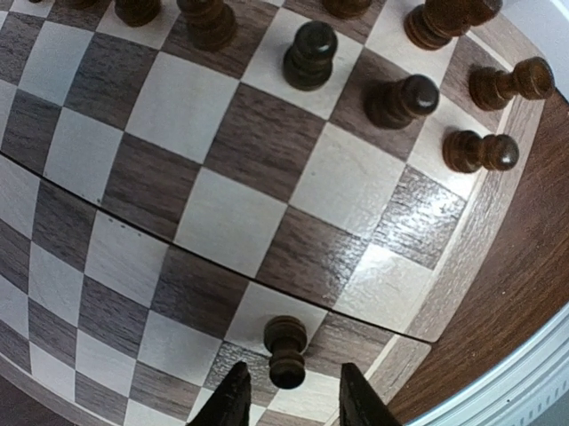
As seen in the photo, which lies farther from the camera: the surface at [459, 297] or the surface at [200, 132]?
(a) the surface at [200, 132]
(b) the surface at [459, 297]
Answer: b
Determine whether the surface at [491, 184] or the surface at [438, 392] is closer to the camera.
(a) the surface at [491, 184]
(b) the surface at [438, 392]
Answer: a
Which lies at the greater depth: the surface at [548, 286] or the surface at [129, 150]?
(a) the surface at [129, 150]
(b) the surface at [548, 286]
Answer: b
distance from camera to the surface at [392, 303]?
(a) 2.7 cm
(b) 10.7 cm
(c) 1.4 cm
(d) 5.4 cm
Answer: b
